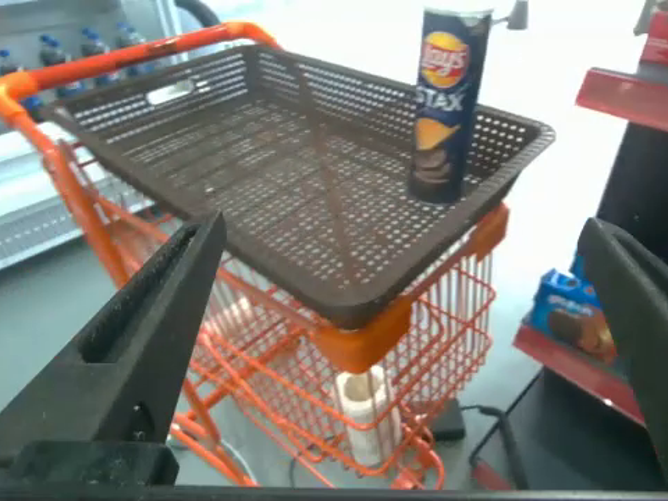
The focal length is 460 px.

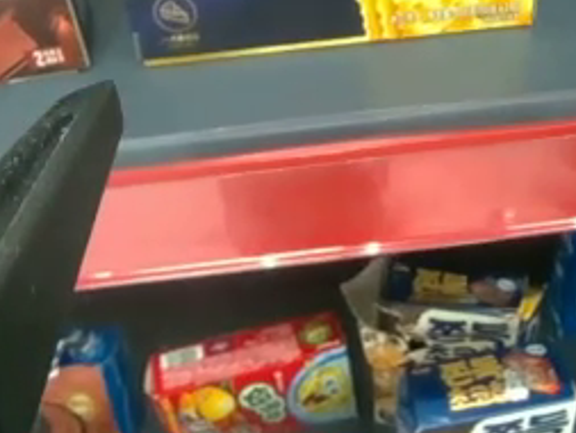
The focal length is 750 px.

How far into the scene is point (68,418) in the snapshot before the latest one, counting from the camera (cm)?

7.0

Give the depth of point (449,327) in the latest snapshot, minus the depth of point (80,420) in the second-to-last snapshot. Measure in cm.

43.9

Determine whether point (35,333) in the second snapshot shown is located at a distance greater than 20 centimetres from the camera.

No.

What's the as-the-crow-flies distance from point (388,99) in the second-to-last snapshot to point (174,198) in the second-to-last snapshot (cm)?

29.8

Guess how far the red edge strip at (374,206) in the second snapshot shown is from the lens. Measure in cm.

26.4

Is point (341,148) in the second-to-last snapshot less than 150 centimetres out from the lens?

Yes.

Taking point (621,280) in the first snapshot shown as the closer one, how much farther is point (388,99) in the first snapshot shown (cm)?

47.5

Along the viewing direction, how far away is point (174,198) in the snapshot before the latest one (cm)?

42.6

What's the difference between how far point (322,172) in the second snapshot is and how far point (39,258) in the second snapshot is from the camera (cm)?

16.2

